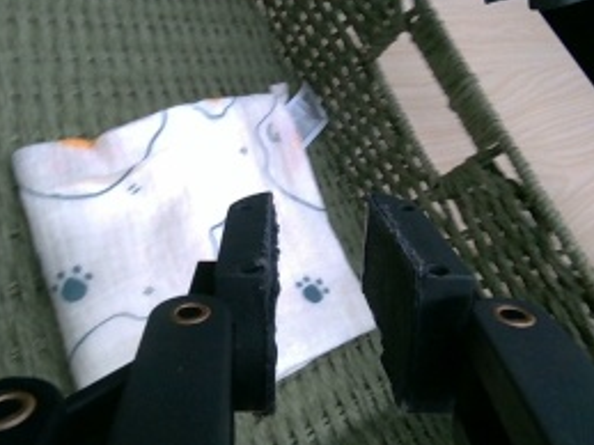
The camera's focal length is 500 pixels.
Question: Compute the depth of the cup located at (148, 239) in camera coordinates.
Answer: I can't tell, because I don't see any cup.

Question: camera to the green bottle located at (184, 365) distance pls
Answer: I can't find the green bottle in this picture.

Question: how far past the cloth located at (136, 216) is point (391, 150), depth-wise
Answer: 2.3 inches

